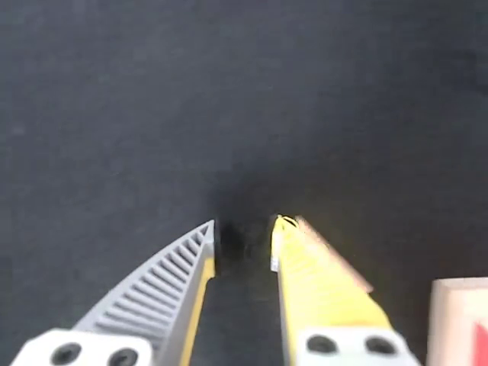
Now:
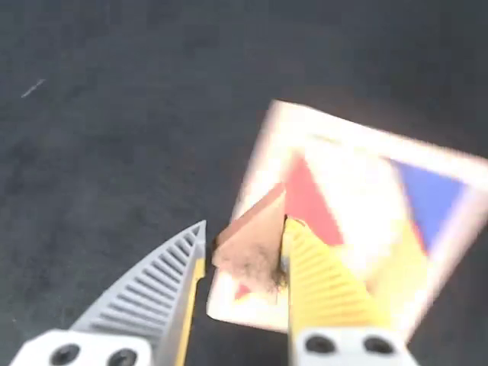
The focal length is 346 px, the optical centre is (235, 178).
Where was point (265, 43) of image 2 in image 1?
[417, 217]
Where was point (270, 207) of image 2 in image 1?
moved
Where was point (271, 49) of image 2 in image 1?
[427, 221]
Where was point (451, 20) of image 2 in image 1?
out of view
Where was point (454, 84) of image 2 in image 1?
out of view
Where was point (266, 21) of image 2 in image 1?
[411, 192]
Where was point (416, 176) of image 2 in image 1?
out of view
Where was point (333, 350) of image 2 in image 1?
on the gripper
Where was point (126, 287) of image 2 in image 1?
on the gripper
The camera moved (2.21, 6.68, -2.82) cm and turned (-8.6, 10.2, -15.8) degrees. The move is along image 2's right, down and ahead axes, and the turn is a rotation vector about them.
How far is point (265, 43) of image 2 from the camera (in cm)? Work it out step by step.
Same point in image 1: (417, 217)
Lens distortion: small
With the camera's turn undone = (417, 217) rotated by (8.6, -10.2, 15.8) degrees = (334, 201)
Parallax in y = 201 - 43 = 158 px
Pixels from centre = 201 - 178 = 23 px
Depth = (focal length * move down - pixels from centre * move ahead) / parallax = (346 * 6.68 - 23 * (-2.82)) / 158 = (2311.28 - (-64.86)) / 158 = 2376.14 / 158 = 15.0 cm
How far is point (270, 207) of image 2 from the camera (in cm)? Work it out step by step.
Same point in image 1: it moved, so can't triangulate
Depth by eye ≈ 11.6 cm
